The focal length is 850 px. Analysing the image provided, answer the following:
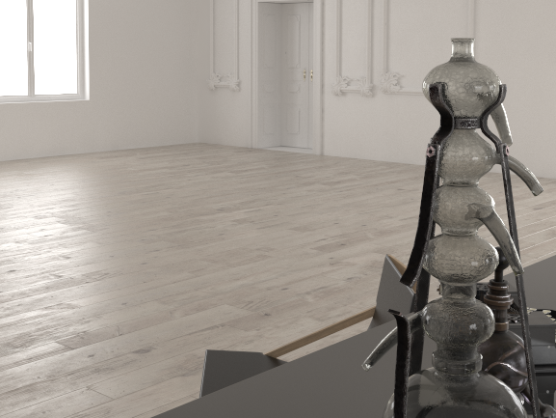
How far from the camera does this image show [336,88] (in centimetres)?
1277

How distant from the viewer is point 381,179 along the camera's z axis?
10642 mm

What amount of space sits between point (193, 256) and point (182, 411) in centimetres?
506

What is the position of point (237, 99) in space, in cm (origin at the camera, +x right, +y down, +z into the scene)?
(-68, -184, 1436)

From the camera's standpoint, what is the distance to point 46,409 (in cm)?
383

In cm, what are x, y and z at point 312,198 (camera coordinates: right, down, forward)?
(38, -12, 921)

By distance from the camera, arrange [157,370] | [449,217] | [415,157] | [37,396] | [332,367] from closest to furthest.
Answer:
[449,217]
[332,367]
[37,396]
[157,370]
[415,157]

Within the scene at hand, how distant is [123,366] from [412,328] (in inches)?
130

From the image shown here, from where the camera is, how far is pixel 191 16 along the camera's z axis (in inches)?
578

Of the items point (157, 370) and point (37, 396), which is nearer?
point (37, 396)

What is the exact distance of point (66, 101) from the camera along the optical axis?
43.1ft

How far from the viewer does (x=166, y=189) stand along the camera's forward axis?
387 inches

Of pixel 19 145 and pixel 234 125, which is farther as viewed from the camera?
pixel 234 125

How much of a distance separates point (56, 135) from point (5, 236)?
5966 millimetres

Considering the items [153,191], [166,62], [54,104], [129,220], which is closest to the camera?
[129,220]

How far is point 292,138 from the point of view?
1439 centimetres

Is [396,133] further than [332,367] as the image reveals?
Yes

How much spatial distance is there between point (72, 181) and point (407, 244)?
199 inches

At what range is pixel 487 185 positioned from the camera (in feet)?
33.1

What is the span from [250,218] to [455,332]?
6.96m

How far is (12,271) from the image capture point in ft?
20.3

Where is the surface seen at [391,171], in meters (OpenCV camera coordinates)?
(1.52, -0.50, 11.36)

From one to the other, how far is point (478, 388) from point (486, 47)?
10473mm
